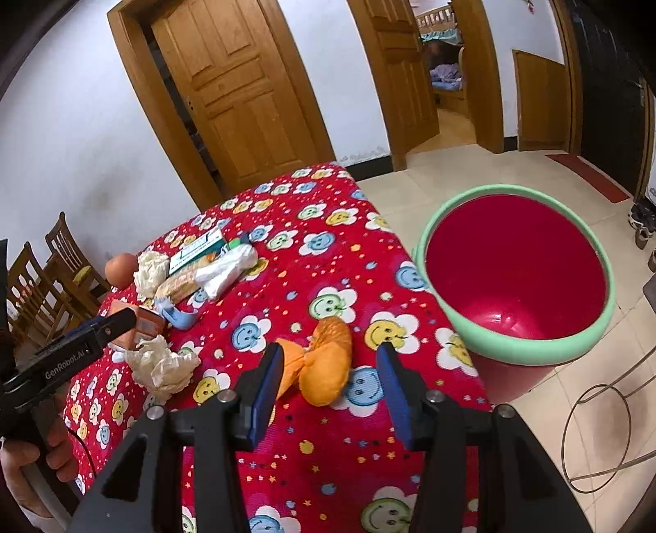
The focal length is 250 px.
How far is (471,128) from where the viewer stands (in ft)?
6.177

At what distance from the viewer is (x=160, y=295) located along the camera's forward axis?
0.255 meters

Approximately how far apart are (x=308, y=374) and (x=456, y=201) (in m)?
0.276

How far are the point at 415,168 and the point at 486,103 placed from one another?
88.2 centimetres

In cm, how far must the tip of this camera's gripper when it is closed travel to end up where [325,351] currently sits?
1.3

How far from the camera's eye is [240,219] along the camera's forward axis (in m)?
0.366

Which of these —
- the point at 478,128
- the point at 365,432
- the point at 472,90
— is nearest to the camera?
the point at 365,432

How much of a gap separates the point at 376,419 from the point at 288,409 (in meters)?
0.058

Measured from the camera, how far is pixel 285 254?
263 millimetres

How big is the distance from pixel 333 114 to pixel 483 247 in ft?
4.293

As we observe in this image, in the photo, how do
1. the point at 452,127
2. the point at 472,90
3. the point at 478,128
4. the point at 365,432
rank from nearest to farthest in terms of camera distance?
the point at 365,432 < the point at 472,90 < the point at 478,128 < the point at 452,127

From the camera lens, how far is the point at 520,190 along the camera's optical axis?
244 mm

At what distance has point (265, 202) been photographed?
14.95 inches

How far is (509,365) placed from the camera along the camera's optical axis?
0.153 meters

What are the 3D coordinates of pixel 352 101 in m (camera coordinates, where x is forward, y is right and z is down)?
(1.164, 0.136, -1.057)

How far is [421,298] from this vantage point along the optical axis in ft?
0.587

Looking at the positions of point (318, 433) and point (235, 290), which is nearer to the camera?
point (318, 433)

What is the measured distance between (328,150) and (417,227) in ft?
2.460

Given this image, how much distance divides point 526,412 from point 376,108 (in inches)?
62.89

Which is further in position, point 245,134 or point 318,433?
point 245,134

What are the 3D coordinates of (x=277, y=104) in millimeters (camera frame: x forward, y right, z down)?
(1301, -330, -1168)

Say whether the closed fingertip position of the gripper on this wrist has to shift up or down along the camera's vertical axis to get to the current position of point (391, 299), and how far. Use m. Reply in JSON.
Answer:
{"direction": "up", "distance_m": 0.026}

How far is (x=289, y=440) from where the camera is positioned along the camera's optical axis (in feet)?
0.441

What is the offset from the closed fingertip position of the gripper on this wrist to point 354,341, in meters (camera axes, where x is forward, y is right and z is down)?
(0.043, 0.017, 0.003)

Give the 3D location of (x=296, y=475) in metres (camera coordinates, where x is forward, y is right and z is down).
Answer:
(0.118, -0.019, 0.114)

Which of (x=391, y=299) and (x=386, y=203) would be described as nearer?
(x=391, y=299)

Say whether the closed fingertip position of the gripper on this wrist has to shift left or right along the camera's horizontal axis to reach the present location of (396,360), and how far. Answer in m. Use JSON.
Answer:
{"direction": "right", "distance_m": 0.027}
